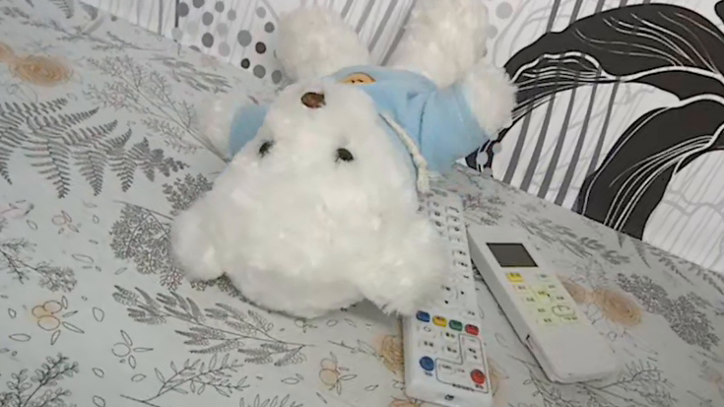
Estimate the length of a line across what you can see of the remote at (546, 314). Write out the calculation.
True size: about 12.6 cm
Edges: (487, 227), (592, 380)
Apparent size = sqrt((592 - 487)^2 + (380 - 227)^2) = 186 px
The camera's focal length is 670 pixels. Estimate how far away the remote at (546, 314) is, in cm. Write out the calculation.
Depth = focal length * true size / apparent size = 670 * 12.6 / 186 = 45.4 cm
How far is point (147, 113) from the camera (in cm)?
49.4
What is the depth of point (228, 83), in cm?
57.6
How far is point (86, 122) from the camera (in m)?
0.462
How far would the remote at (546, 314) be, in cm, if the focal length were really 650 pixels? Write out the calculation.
Depth = focal length * true size / apparent size = 650 * 12.6 / 186 = 44.0 cm
